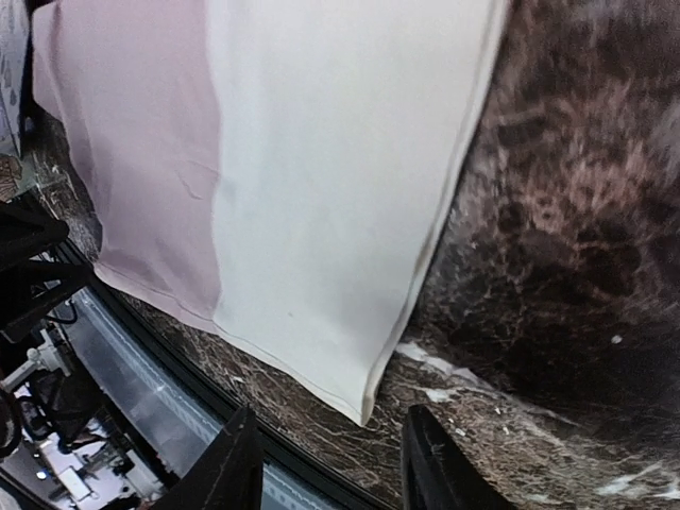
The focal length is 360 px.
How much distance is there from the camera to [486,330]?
9.1 centimetres

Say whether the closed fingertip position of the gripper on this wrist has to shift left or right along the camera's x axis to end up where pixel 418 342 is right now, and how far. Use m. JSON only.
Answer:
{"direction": "right", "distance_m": 0.026}

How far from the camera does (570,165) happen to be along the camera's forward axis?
63 millimetres

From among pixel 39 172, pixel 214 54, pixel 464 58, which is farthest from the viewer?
pixel 39 172

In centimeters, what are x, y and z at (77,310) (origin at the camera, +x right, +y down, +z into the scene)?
(-37.1, 8.1, 44.1)

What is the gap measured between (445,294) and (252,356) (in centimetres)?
11.0

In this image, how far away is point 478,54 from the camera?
0.063 meters

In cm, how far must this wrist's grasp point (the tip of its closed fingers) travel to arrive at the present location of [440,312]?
4.7

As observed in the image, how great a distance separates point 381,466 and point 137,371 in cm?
29.4

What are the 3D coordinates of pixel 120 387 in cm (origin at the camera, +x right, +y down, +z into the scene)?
(-32.8, 20.7, 48.0)

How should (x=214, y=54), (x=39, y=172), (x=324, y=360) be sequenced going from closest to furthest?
1. (x=214, y=54)
2. (x=324, y=360)
3. (x=39, y=172)

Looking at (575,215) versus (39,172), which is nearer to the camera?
(575,215)

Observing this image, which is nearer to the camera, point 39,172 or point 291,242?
point 291,242

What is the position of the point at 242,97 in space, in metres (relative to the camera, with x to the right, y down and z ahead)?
(-0.027, -0.048, 0.101)

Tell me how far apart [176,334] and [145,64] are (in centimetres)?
16.6

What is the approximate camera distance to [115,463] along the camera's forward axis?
240.9 cm

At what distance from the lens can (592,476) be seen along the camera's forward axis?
0.282 feet

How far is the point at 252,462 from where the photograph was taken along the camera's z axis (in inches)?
3.44

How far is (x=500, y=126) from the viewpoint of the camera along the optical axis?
0.224 feet

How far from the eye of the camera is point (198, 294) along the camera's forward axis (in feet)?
0.556

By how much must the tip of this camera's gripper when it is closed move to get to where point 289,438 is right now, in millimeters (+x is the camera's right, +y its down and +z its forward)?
(-24, 53, 97)

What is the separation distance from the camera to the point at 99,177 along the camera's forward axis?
7.57 inches

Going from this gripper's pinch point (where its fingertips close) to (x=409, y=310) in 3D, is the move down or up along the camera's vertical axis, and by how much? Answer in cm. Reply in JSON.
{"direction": "up", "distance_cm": 3.6}

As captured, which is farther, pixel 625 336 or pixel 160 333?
pixel 160 333

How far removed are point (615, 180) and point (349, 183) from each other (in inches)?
2.56

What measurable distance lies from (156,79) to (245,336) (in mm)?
118

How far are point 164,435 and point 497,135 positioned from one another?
0.527m
